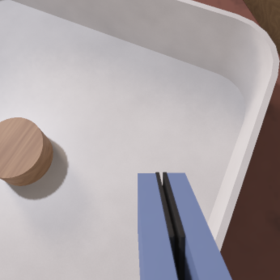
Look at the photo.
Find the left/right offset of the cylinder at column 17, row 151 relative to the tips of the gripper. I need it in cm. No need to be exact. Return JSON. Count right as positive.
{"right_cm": -9}

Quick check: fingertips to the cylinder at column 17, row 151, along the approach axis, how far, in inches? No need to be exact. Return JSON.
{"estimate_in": 5}

